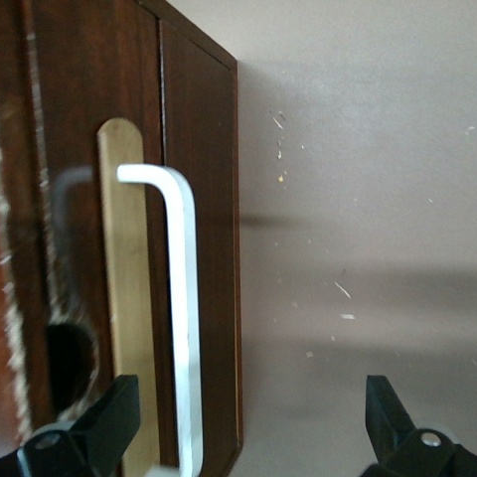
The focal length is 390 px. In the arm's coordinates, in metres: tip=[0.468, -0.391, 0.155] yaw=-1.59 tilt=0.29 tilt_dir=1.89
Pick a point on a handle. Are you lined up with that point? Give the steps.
Handle: at (173, 186)
Spot straight below the gripper: (317, 283)
Error right in the image ≈ -0.036 m
Error up in the image ≈ 0.085 m
Image right, in the arm's axes = (cos(yaw), sin(yaw)) = (cos(-1.59), sin(-1.59)) = (-0.019, -1.000)
Image up, in the arm's axes = (-sin(yaw), cos(yaw)) = (1.000, -0.019)
Move = error right * image right + error up * image up = -0.036 * (-0.019, -1.000) + 0.085 * (1.000, -0.019) = (0.086, 0.034) m
Goal = tip + move = (0.468, -0.391) + (0.086, 0.034) = (0.554, -0.357) m
Distance to move = sqrt(0.086^2 + 0.034^2) = 0.092 m
Lined up (within 0.02 m)? 0.092 >= 0.02, so no
